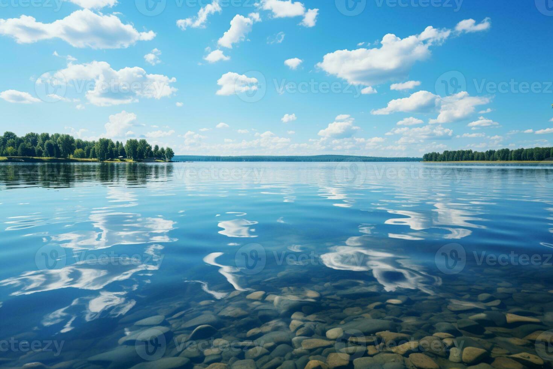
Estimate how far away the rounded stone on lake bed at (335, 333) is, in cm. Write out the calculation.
Endpoints: (325, 336), (343, 331)
Actual size ≈ 35.2 cm
Apparent size = √((343 - 325)² + (336 - 331)²) = 19 px
Focal length ≈ 290 px
Depth = focal length · actual size / apparent size = 290 · 35.2 / 19 = 537.3 cm
